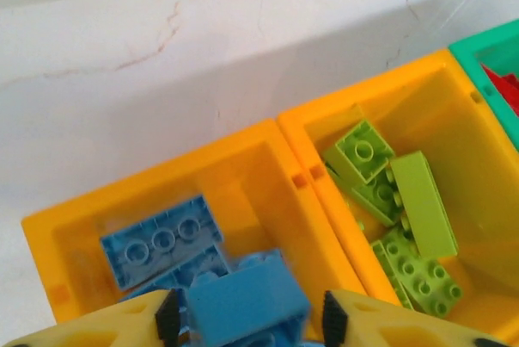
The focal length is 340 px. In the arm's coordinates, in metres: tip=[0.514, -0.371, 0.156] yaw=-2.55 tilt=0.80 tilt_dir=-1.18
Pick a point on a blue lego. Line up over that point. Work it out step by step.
Blue lego: at (143, 250)
Going straight down, the gripper lands at: (210, 301)
Gap right in the image ≈ -0.040 m
Gap up in the image ≈ 0.028 m
Image right, in the arm's axes = (cos(yaw), sin(yaw)) = (cos(-2.55), sin(-2.55)) = (-0.830, -0.558)
Image up, in the arm's axes = (-sin(yaw), cos(yaw)) = (0.558, -0.830)
Move = gap right * image right + gap up * image up = -0.040 * (-0.830, -0.558) + 0.028 * (0.558, -0.830) = (0.049, -0.001) m
New position = tip + move = (0.514, -0.371) + (0.049, -0.001) = (0.563, -0.372) m
Distance to move = sqrt(0.049^2 + (-0.001)^2) = 0.049 m
Already lined up (within 0.02 m)? 0.049 >= 0.02, so no
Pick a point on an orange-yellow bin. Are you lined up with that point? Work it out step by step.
Orange-yellow bin: at (424, 104)
Going straight down, the gripper lands at: (210, 301)
Gap right in the image ≈ 0.129 m
Gap up in the image ≈ 0.118 m
Image right, in the arm's axes = (cos(yaw), sin(yaw)) = (cos(-2.55), sin(-2.55)) = (-0.830, -0.558)
Image up, in the arm's axes = (-sin(yaw), cos(yaw)) = (0.558, -0.830)
Move = gap right * image right + gap up * image up = 0.129 * (-0.830, -0.558) + 0.118 * (0.558, -0.830) = (-0.041, -0.170) m
New position = tip + move = (0.514, -0.371) + (-0.041, -0.170) = (0.473, -0.541) m
Distance to move = sqrt((-0.041)^2 + (-0.170)^2) = 0.175 m
Lined up (within 0.02 m)? 0.175 >= 0.02, so no
